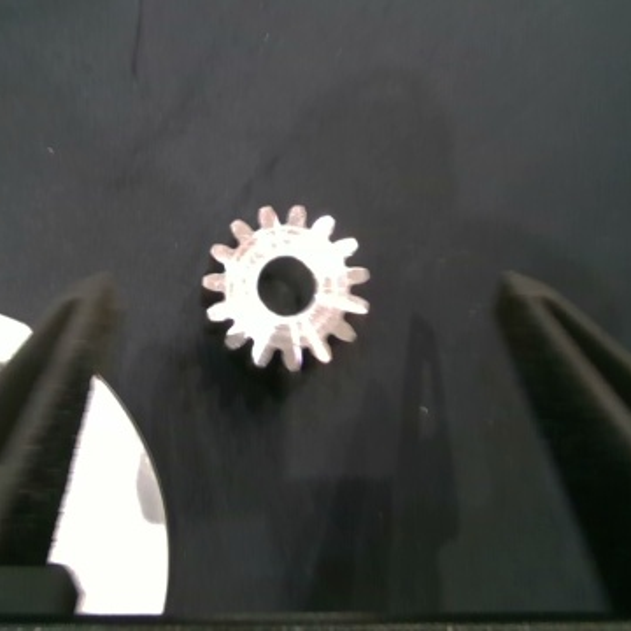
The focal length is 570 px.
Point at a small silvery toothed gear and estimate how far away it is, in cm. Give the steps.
Location: (269, 323)
Endpoints: (282, 361), (289, 210)
Apparent size = √((289 − 282)² + (361 − 210)²) = 151 px
True size ≈ 4.3 cm
Distance = focal length × true size ÷ apparent size = 570 × 4.3 ÷ 151 = 16.2 cm
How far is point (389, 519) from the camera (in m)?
0.16
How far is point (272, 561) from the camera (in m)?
0.16
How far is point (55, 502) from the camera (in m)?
0.09
